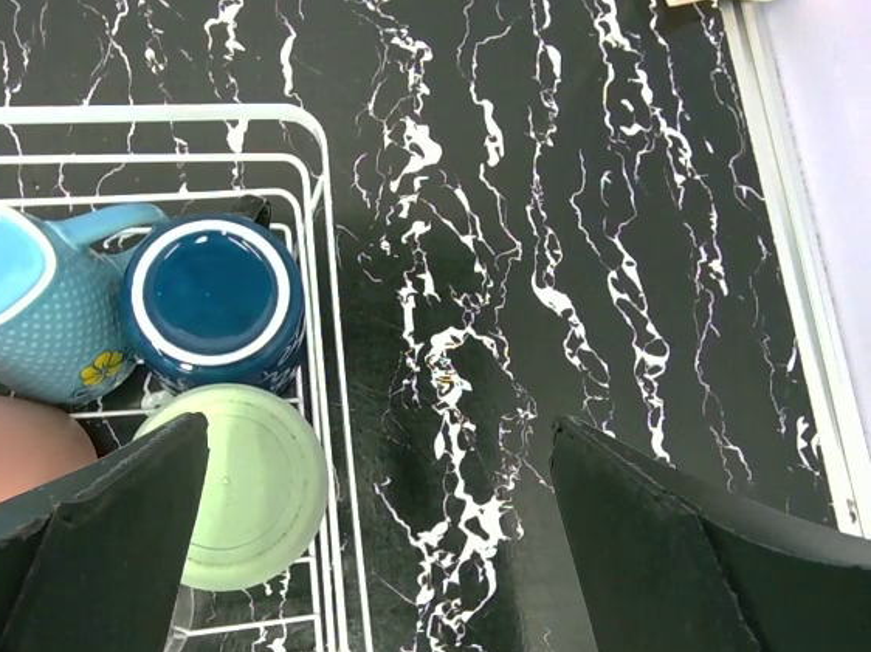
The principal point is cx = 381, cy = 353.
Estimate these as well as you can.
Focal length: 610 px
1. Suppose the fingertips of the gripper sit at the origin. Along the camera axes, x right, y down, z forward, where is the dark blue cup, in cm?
(-7.6, -4.7, 12.9)
